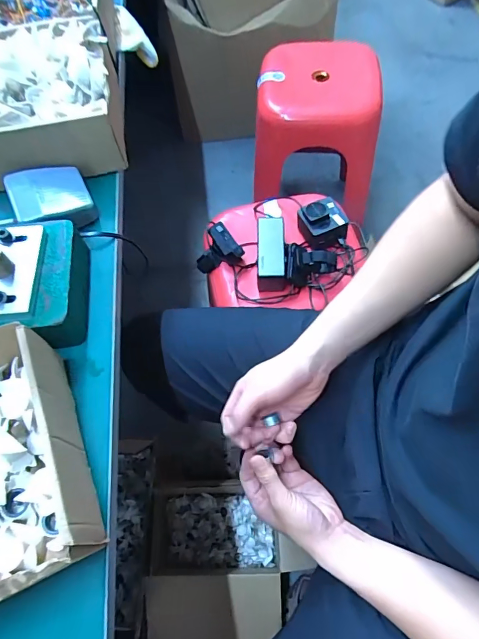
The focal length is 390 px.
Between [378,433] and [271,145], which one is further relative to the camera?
[271,145]

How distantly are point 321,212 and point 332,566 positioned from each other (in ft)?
1.907

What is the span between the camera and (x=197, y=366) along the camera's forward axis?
1.766ft

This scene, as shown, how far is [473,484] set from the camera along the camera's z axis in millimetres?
293

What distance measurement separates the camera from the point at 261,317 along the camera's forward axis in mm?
583

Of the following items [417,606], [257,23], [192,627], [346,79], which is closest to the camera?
[417,606]

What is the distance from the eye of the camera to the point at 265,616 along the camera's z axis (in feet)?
2.308

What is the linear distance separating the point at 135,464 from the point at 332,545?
24.89 inches

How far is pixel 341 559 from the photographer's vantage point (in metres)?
0.385

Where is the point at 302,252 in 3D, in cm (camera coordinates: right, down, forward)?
(11.3, -11.0, 70.6)

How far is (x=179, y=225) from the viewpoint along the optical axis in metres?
1.525

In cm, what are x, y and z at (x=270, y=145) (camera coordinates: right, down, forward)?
(8.5, -44.4, 108.8)

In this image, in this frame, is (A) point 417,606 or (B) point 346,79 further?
(B) point 346,79

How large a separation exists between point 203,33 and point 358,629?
5.013 feet

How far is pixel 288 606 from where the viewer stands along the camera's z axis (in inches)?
30.04

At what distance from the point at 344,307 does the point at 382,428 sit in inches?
5.50

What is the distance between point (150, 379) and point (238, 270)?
26.8 centimetres

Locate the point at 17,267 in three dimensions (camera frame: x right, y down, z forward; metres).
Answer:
(-0.213, -0.046, 0.386)

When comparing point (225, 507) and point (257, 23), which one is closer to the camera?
point (225, 507)

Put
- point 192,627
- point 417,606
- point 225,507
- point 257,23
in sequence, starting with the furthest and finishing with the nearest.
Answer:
1. point 257,23
2. point 225,507
3. point 192,627
4. point 417,606

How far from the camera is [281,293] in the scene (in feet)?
2.346

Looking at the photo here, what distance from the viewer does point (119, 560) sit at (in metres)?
0.786

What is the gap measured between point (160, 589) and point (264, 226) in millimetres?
727
